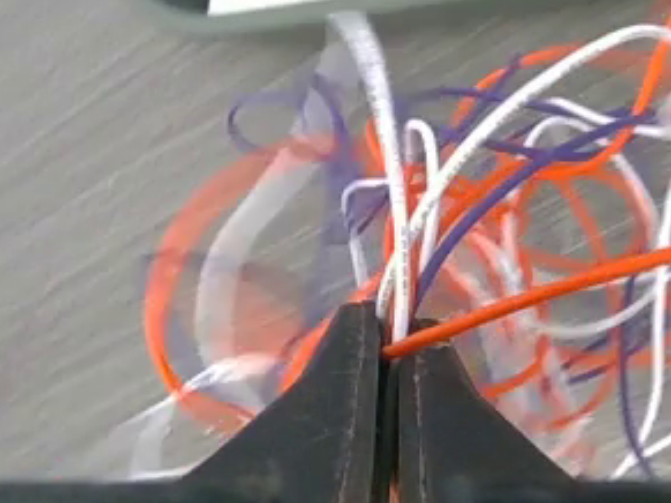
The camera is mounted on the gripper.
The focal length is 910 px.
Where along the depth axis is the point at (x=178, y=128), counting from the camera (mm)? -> about 423mm
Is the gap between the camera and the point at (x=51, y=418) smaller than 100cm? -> yes
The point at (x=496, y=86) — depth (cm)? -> about 35.0cm
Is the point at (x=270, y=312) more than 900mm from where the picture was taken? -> no
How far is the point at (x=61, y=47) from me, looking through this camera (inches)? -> about 18.2in
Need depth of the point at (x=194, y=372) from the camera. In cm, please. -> about 40.1cm
